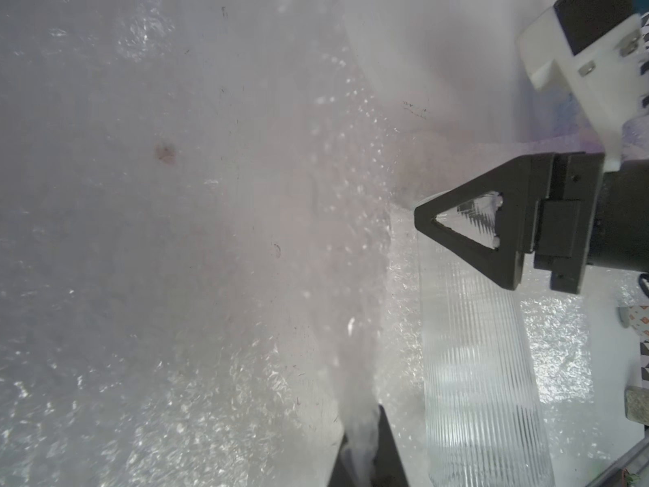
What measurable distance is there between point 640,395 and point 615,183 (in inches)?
21.71

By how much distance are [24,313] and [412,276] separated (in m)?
0.236

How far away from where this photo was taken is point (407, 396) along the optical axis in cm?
22.2

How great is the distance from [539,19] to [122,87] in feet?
0.737

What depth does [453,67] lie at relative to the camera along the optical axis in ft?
0.965

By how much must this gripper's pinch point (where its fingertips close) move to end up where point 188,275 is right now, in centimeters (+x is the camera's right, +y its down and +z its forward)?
(-8.4, -3.6, 6.7)

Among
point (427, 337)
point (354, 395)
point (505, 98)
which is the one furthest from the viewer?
point (505, 98)

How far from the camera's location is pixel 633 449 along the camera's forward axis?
1.418ft

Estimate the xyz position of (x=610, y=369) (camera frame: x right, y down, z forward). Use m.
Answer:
(0.487, 0.201, 0.421)

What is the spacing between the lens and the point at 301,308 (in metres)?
0.189

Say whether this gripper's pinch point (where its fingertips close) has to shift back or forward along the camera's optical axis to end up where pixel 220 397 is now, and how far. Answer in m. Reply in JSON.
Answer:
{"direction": "forward", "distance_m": 0.068}

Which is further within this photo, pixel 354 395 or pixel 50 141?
pixel 354 395

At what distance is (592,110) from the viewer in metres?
0.134

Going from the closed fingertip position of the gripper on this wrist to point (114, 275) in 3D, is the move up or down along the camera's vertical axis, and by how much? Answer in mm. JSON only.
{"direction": "up", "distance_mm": 38}

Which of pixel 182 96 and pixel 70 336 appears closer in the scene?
pixel 70 336

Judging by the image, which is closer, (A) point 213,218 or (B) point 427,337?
(A) point 213,218

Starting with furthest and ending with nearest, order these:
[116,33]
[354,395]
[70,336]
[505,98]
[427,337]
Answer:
[505,98] > [427,337] > [354,395] > [116,33] > [70,336]

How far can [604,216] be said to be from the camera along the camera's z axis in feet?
0.419

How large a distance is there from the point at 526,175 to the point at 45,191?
0.233 m

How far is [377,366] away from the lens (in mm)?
213

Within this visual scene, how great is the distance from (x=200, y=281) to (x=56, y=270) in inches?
2.39

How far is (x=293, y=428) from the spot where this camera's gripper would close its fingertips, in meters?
0.109

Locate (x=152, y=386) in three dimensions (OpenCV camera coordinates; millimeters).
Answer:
(-90, 70, 148)

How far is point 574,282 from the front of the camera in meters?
0.129

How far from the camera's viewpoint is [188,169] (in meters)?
0.166

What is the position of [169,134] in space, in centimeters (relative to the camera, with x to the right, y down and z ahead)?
(-8.7, -5.8, 16.3)

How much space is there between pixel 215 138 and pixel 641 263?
0.784 feet
